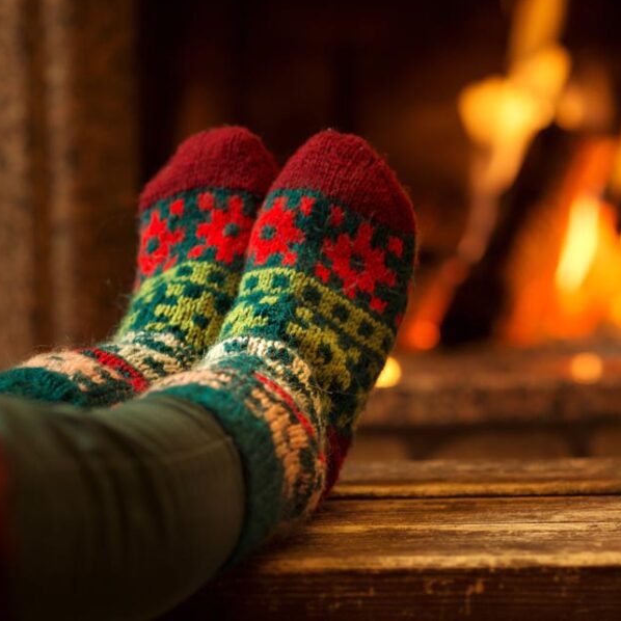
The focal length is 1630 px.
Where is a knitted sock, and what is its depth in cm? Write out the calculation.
Pixel: (306, 326)
Edges: (239, 557), (357, 138)
Apparent size = √((357 − 239)² + (557 − 138)²) = 435 px
True size ≈ 26.1 cm
Depth = focal length × true size ÷ apparent size = 1630 × 26.1 ÷ 435 = 97.8 cm
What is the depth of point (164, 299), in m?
1.049
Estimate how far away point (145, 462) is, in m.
0.726
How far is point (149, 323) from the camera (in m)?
1.033
